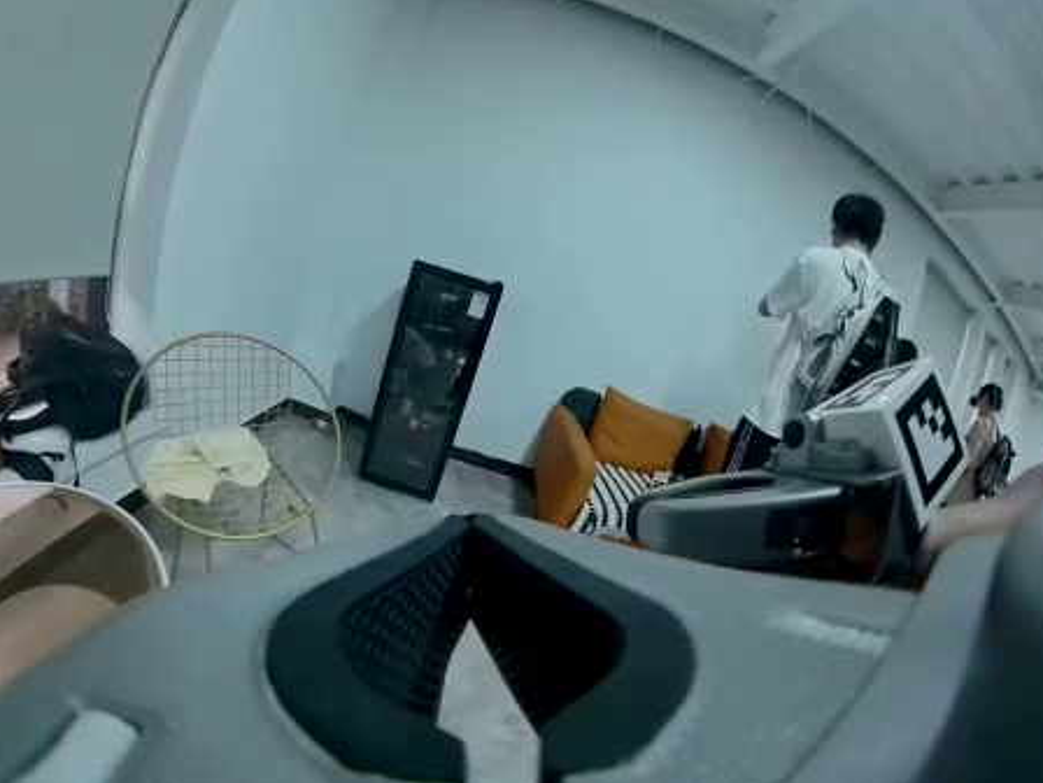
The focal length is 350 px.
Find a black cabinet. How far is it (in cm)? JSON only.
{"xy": [436, 378], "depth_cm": 146.9}
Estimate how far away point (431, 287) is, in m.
1.406
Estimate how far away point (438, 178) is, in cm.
170.0
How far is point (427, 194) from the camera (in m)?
1.716
